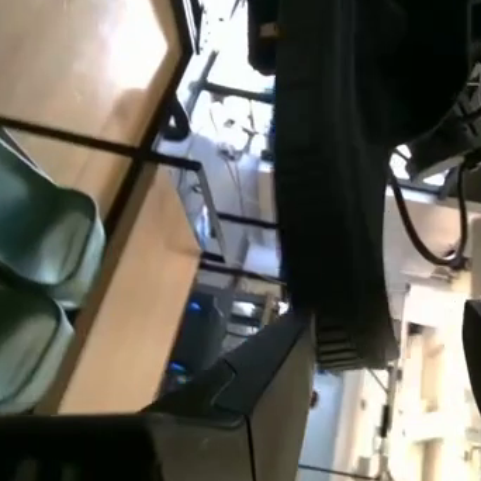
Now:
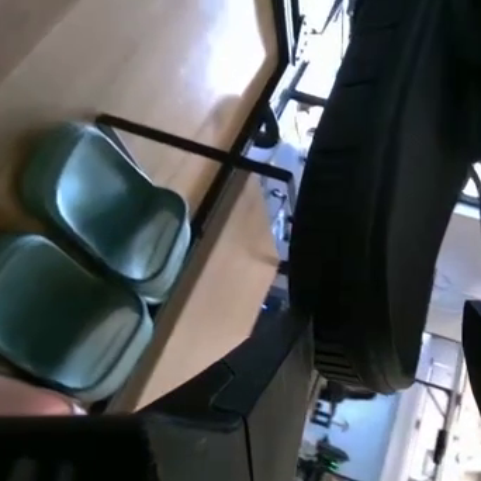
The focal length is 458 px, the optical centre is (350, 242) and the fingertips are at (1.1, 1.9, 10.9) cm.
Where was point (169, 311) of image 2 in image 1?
[87, 313]
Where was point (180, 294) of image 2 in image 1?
[97, 295]
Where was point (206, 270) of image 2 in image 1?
[120, 268]
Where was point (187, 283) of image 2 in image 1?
[103, 282]
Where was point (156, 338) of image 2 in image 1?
[76, 342]
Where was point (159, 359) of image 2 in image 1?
[78, 364]
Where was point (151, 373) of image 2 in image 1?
[70, 379]
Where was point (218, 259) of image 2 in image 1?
[132, 255]
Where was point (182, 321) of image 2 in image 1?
[99, 322]
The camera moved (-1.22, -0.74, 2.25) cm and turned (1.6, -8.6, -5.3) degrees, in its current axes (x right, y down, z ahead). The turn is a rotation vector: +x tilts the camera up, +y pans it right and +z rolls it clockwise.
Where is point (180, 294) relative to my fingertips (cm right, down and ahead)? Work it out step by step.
Same point in image 1: (97, 295)
Lens distortion: small
Without the rotation = (97, 295) rotated by (-1.6, 8.6, 5.3) degrees = (176, 285)
Parallax in y = 285 - 294 = -9 px, too small to triangulate
Depth: about 31.5 cm
Right of the camera = (x - centre x) * depth / focal length = (180 - 350) * 31.5 / 458 = -11.7 cm
Down from the camera = (y - centre y) * depth / focal length = (294 - 242) * 31.5 / 458 = 3.6 cm
From the fingertips = (right, down, depth) - fingertips = (-11.7, 3.6, 31.5) - (1.1, 1.9, 10.9) = (-12.8, 1.7, 20.6) cm
Between the fingers? no
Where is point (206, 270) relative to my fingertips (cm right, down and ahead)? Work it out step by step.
Same point in image 1: (120, 268)
Lens distortion: small
Without the rotation = (120, 268) rotated by (-1.6, 8.6, 5.3) degrees = (198, 262)
Parallax in x = 198 - 206 = -8 px, too small to triangulate
Depth: about 33.2 cm
Right of the camera = (x - centre x) * depth / focal length = (206 - 350) * 33.2 / 458 = -10.4 cm
Down from the camera = (y - centre y) * depth / focal length = (270 - 242) * 33.2 / 458 = 2.0 cm
From the fingertips = (right, down, depth) - fingertips = (-10.4, 2.0, 33.2) - (1.1, 1.9, 10.9) = (-11.5, 0.1, 22.3) cm
Between the fingers? no
